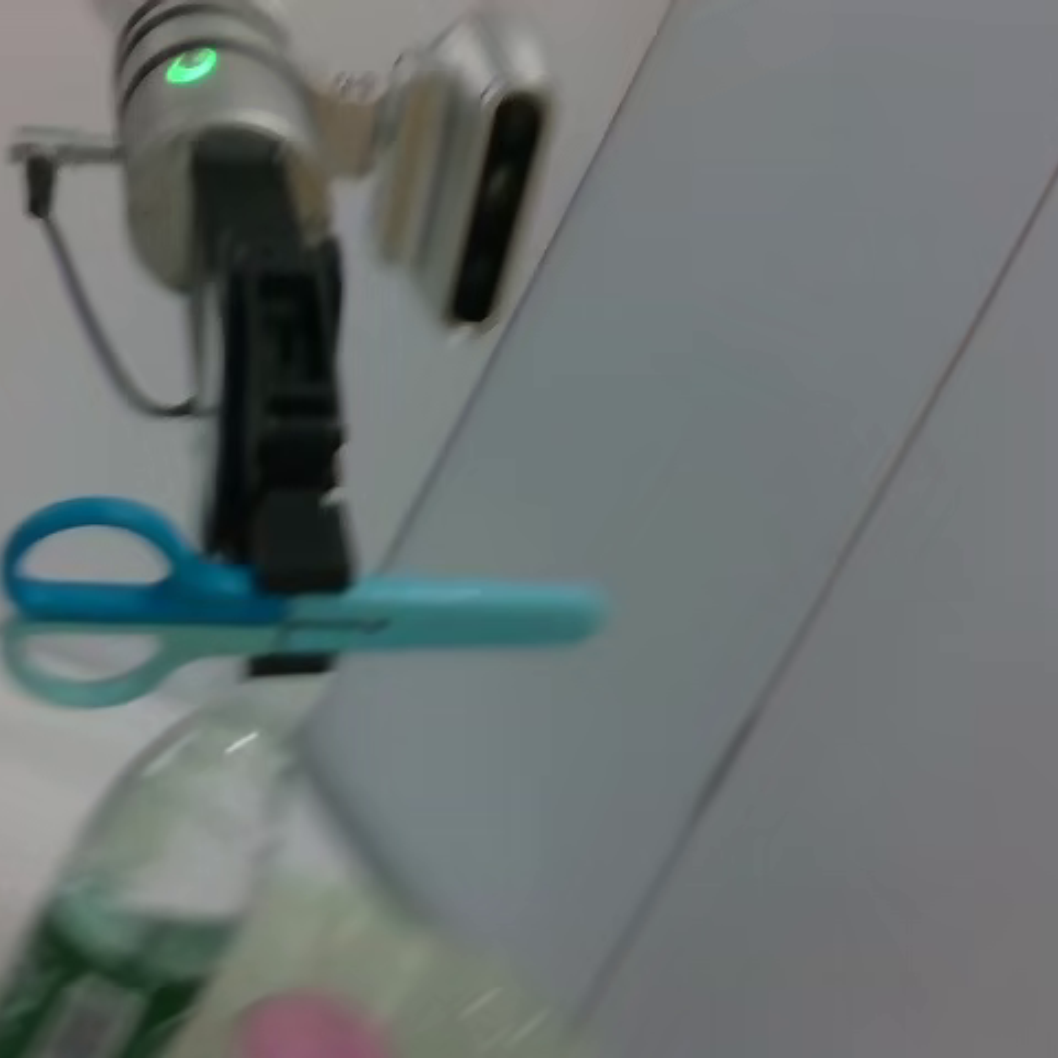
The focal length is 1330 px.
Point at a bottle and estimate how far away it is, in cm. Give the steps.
Pixel: (142, 915)
Opposite edges: (68, 860), (229, 947)
Size in pixels = √((229 − 68)² + (947 − 860)²) = 183 px
Actual size ≈ 5.6 cm
Depth = focal length × actual size / size in pixels = 1330 × 5.6 / 183 = 40.7 cm
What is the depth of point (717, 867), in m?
0.618
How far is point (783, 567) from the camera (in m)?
0.658
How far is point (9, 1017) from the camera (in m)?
0.401
